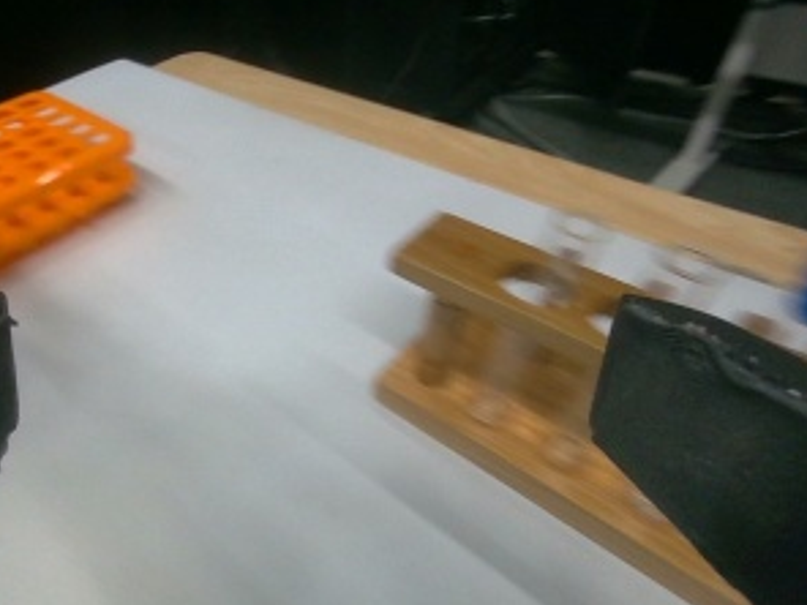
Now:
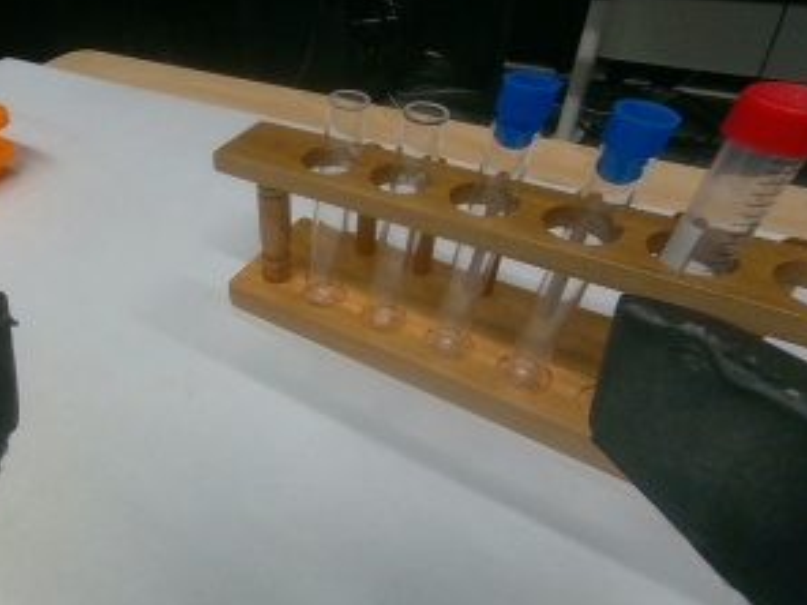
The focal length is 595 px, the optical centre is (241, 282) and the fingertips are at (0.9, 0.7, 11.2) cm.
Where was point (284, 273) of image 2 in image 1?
[444, 378]
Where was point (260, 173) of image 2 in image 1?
[444, 286]
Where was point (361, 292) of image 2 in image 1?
[542, 419]
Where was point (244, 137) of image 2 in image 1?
[427, 236]
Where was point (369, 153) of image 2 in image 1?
[586, 279]
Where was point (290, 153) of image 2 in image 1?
[482, 265]
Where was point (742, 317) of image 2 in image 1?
out of view
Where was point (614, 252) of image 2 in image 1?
out of view
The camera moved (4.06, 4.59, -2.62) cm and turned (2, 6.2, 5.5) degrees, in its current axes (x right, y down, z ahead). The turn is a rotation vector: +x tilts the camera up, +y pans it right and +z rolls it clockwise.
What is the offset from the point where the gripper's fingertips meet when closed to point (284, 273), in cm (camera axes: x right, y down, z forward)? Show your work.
Same point in image 1: (444, 378)
Lens distortion: small
With the camera's turn undone = (444, 378) rotated by (-2, -6.2, -5.5) degrees = (384, 380)
Shift in y = 380 - 273 = 107 px
Pixels from centre = 380 - 282 = 98 px
Depth = (focal length * move down - pixels from centre * move ahead) / shift = (595 * 4.59 - 98 * (-2.62)) / 107 = (2731.05 - (-256.76)) / 107 = 2987.81 / 107 = 27.9 cm
Right of the camera = (x - centre x) * depth / focal length = (284 - 241) * 27.9 / 595 = 2.0 cm
Down from the camera = (y - centre y) * depth / focal length = (273 - 282) * 27.9 / 595 = -0.4 cm
From the fingertips = (right, down, depth) - fingertips = (2.0, -0.4, 27.9) - (0.9, 0.7, 11.2) = (1.1, -1.1, 16.7) cm
If I closed now, would that point be between the fingertips? no
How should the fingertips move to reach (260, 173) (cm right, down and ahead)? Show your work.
Same point in image 1: (444, 286)
Lens distortion: small
With the camera's turn undone = (444, 286) rotated by (-2, -6.2, -5.5) degrees = (375, 290)
Shift in y = 290 - 173 = 117 px
Pixels from centre = 290 - 282 = 8 px
Depth = (focal length * move down - pixels from centre * move ahead) / shift = (595 * 4.59 - 8 * (-2.62)) / 117 = (2731.05 - (-20.96)) / 117 = 2752.01 / 117 = 23.5 cm
Right of the camera = (x - centre x) * depth / focal length = (260 - 241) * 23.5 / 595 = 0.8 cm
Down from the camera = (y - centre y) * depth / focal length = (173 - 282) * 23.5 / 595 = -4.3 cm
From the fingertips = (right, down, depth) - fingertips = (0.8, -4.3, 23.5) - (0.9, 0.7, 11.2) = (-0.1, -5.0, 12.3) cm
If I closed now, would that point be between the fingertips? no
